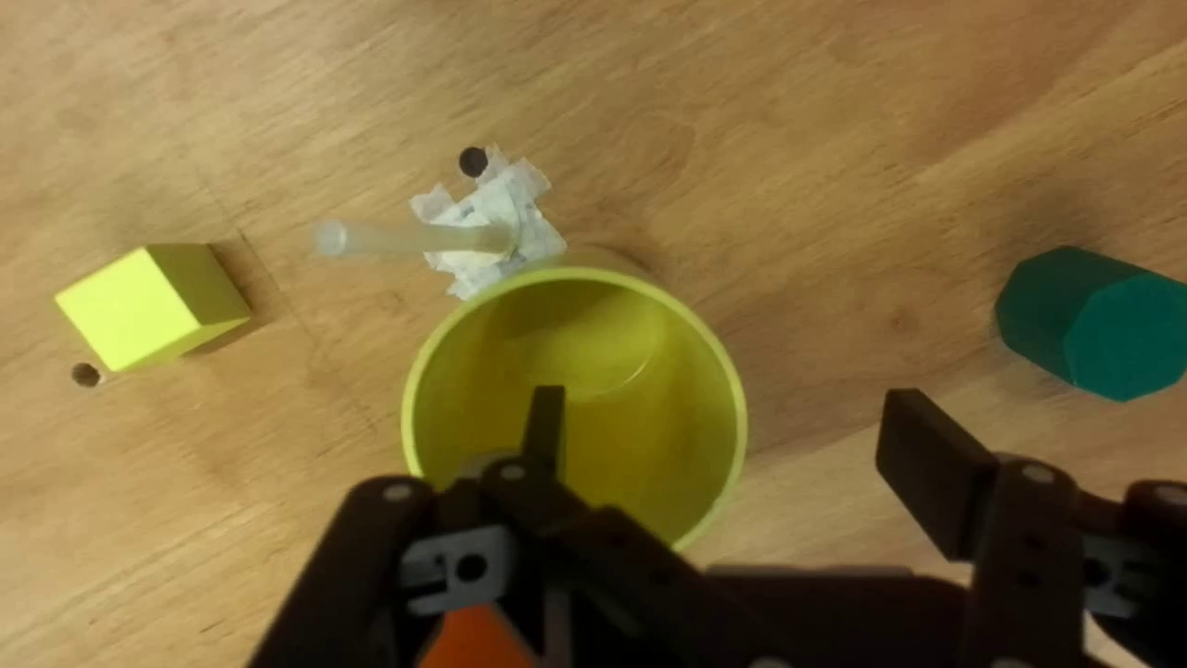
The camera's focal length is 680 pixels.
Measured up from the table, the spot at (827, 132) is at 0.0 inches.
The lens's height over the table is 8.8 inches.
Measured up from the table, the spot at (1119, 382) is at 1.5 inches.
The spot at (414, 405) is 3.3 inches above the table.
